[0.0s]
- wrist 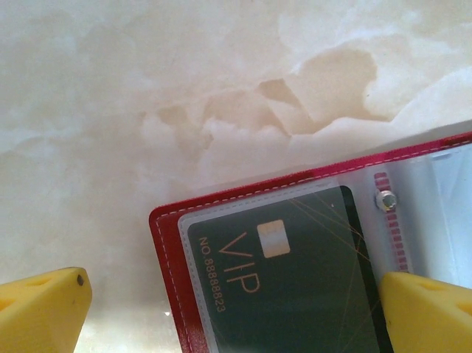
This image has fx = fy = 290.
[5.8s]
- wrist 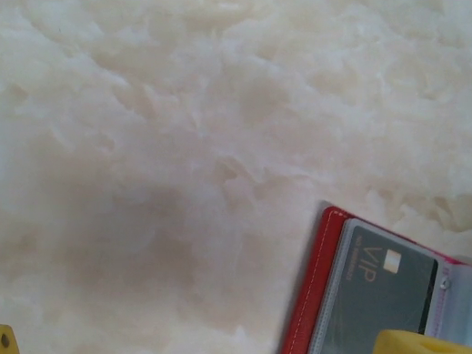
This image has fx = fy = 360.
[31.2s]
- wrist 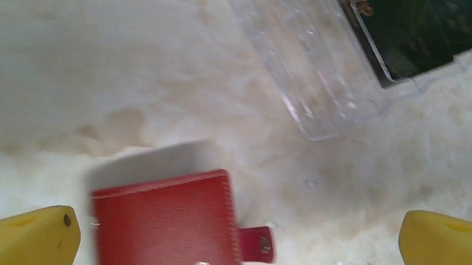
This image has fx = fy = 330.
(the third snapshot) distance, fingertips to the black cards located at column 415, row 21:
0.213 m.
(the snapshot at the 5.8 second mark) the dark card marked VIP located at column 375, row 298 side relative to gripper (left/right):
Right.
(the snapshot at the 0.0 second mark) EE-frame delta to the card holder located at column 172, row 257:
Left 0.020 m, then up 0.008 m, then forward 0.004 m.
